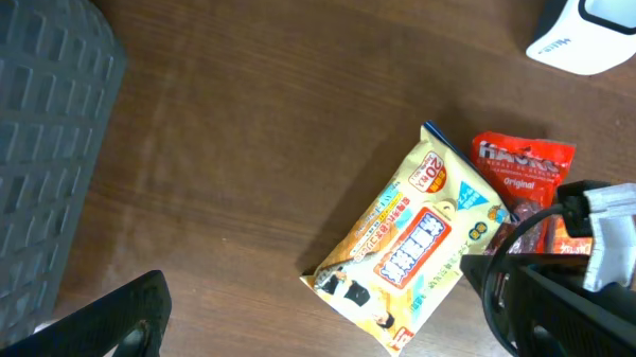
A stop to keep the packet at (387, 275) from being dragged toward the gripper should go on which side of the packet at (387, 275), left or right, in the camera's view?
=> left
To push the dark grid-walled bin at (62, 54) off the nearer of the photo's left and right edges, which side of it do I poke, left or right?
=> right
Would an arrow drawn from the gripper pointing away from the packet at (387, 275) aim to the left or right?
=> left
If you faced the camera, which of your ears, right or left, would be farther from the dark grid-walled bin at (62, 54)?
=> left
